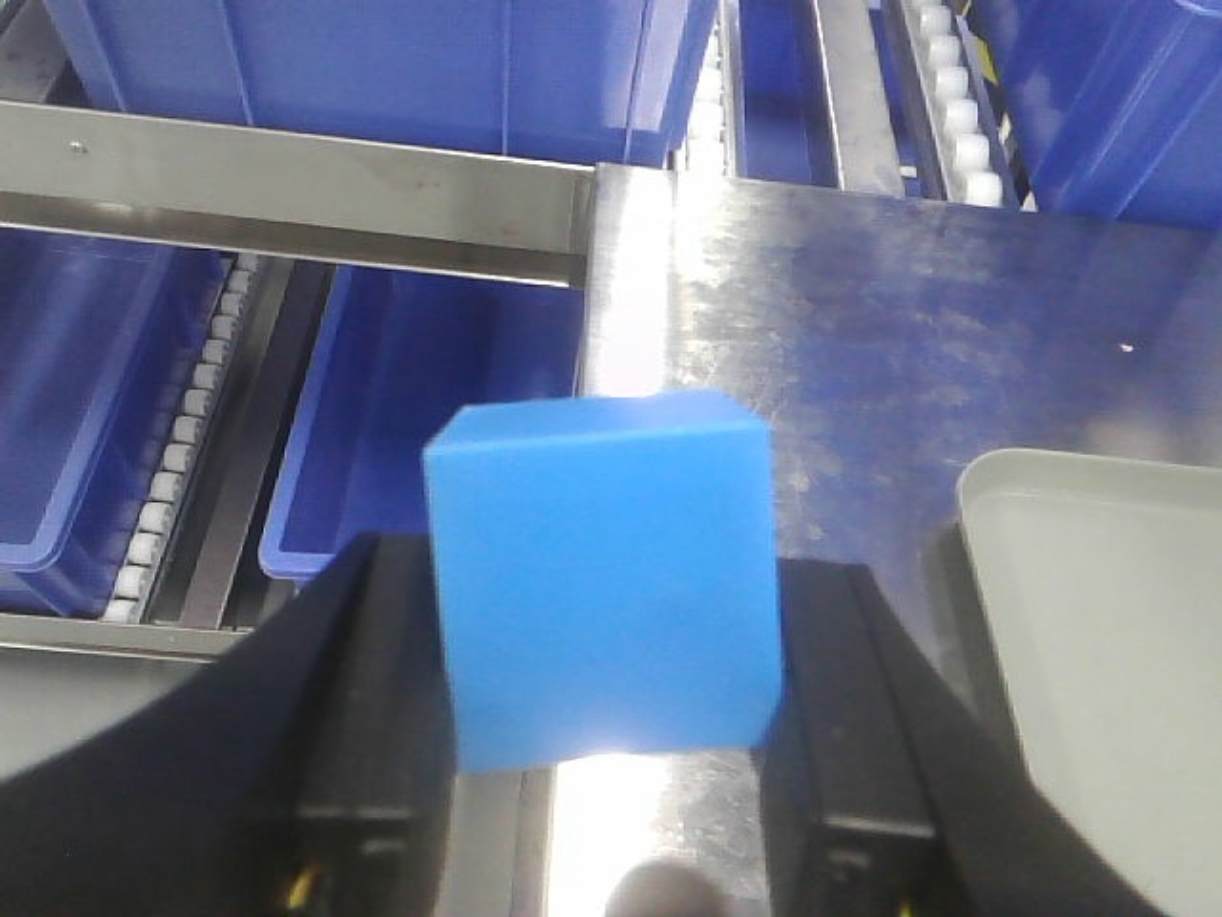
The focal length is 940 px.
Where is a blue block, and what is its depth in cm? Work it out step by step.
Position in the image: (604, 553)
Opposite edges: (440, 591), (773, 564)
Span in pixels = √((773 - 440)² + (591 - 564)²) = 334 px
Real span ≈ 3.4 cm
Depth = focal length × real span / span in pixels = 940 × 3.4 / 334 = 9.6 cm
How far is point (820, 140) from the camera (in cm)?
56.7
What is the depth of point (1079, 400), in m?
0.421
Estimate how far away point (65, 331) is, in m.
1.098
